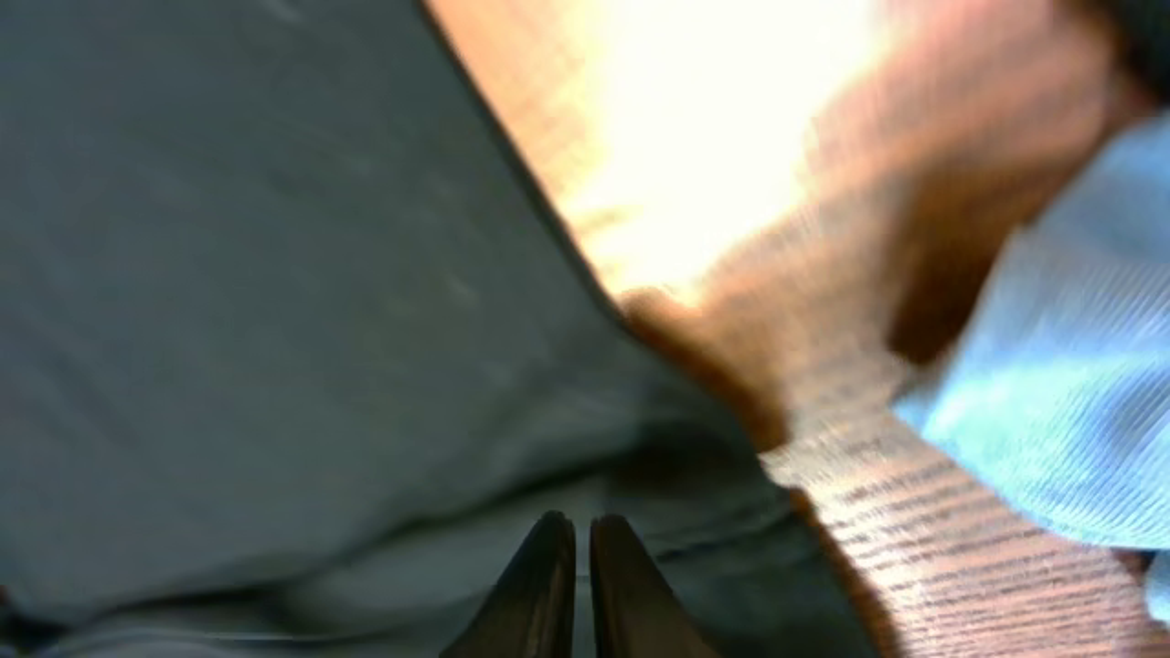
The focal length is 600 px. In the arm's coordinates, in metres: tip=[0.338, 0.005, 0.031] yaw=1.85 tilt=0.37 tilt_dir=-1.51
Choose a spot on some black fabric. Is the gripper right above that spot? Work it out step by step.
Black fabric: pixel (326, 371)
Spot straight below the gripper: (646, 425)
Offset right in the picture ≈ -0.092 m
Offset up in the picture ≈ -0.004 m
Picture right, in the arm's axes = (cos(yaw), sin(yaw)) = (cos(1.85), sin(1.85)) = (-0.276, 0.961)
Picture up, in the arm's axes = (-sin(yaw), cos(yaw)) = (-0.961, -0.276)
Move = offset right * picture right + offset up * picture up = -0.092 * (-0.276, 0.961) + (-0.004) * (-0.961, -0.276) = (0.029, -0.087) m
Goal = tip + move = (0.338, 0.005) + (0.029, -0.087) = (0.367, -0.082) m
Distance to move = sqrt(0.029^2 + (-0.087)^2) = 0.092 m
Lined up (within 0.02 m)? 0.092 >= 0.02, so no
